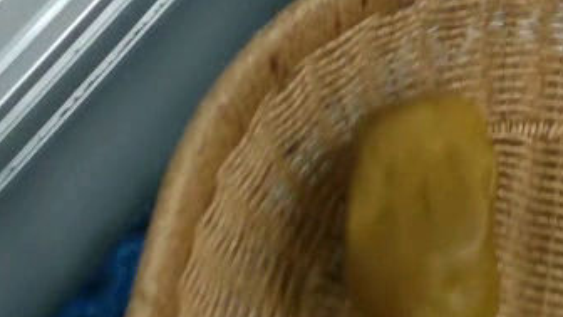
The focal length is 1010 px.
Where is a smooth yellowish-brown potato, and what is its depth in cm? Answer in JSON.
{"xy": [423, 222], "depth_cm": 33.6}
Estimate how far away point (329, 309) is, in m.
0.38
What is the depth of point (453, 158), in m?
0.34
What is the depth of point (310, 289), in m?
0.39
